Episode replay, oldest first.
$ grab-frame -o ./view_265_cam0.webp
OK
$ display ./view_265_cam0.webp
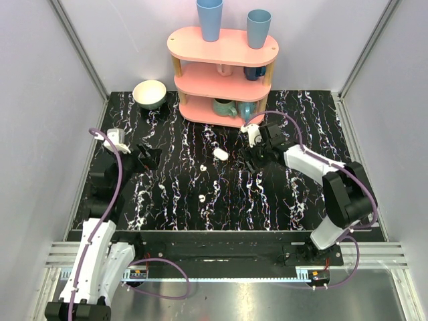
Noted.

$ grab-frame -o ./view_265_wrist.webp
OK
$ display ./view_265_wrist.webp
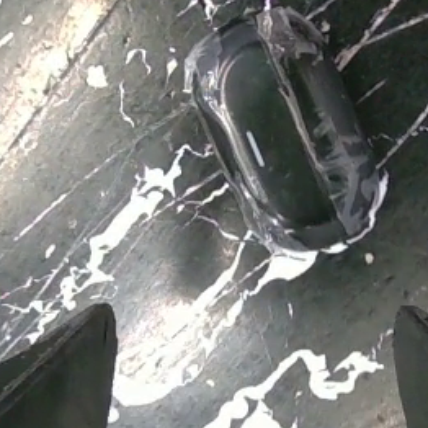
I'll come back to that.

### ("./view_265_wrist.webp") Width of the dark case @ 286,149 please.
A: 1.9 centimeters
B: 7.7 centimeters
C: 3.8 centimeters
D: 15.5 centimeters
C: 3.8 centimeters

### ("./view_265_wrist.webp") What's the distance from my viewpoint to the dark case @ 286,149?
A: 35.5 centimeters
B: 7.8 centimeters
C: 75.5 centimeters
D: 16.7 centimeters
D: 16.7 centimeters

